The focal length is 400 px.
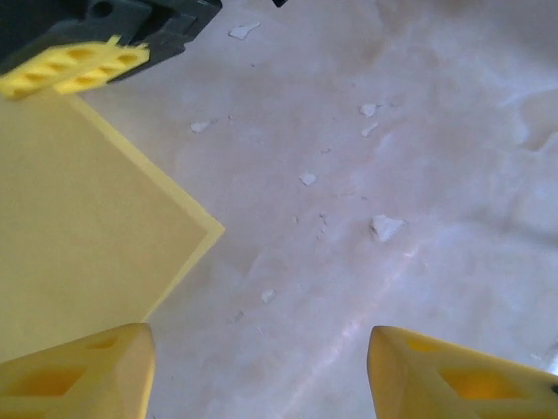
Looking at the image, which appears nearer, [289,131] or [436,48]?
[289,131]

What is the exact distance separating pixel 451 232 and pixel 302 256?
0.245 feet

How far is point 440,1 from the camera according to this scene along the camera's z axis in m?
0.212

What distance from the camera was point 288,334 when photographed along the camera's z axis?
0.171m

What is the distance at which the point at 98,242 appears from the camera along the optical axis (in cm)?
14.8

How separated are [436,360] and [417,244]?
120mm

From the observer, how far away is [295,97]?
0.615 ft

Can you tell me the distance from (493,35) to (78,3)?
21.1 cm

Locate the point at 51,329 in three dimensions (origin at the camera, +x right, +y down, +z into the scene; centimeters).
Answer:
(-8.5, 4.5, 14.3)

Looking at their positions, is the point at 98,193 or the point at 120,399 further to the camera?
the point at 98,193

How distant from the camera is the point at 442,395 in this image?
0.210 ft

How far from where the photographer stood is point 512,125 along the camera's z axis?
8.22 inches

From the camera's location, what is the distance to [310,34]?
194 millimetres

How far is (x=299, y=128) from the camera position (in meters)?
0.186

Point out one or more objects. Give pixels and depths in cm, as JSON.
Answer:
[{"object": "sheet", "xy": [45, 239], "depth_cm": 14.4}]

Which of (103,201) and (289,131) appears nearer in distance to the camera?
(103,201)

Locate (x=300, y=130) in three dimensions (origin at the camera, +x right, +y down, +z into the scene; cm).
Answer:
(1.0, -3.7, 18.6)

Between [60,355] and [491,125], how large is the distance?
8.40 inches
